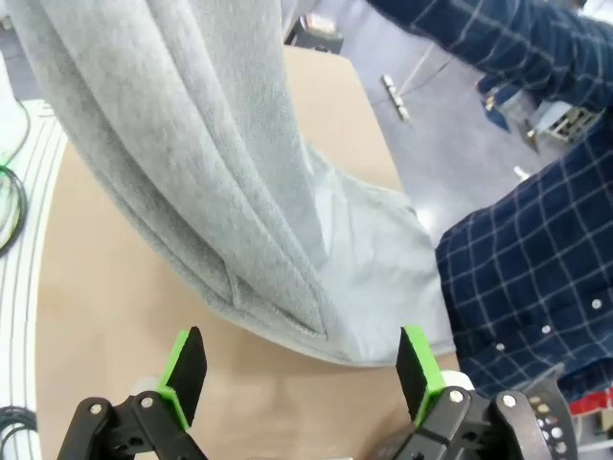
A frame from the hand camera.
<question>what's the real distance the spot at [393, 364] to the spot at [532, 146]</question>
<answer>11.1 ft</answer>
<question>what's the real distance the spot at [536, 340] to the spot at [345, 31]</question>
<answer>9.8 ft</answer>
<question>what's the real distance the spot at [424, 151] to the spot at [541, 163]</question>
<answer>5.4 ft</answer>
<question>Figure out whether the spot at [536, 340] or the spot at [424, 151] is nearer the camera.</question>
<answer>The spot at [536, 340]</answer>
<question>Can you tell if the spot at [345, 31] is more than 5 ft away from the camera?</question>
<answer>Yes</answer>
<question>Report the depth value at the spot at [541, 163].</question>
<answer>9.1 ft</answer>
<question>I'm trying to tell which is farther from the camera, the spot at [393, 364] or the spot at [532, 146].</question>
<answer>The spot at [532, 146]</answer>
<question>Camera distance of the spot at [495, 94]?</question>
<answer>9.1 ft</answer>
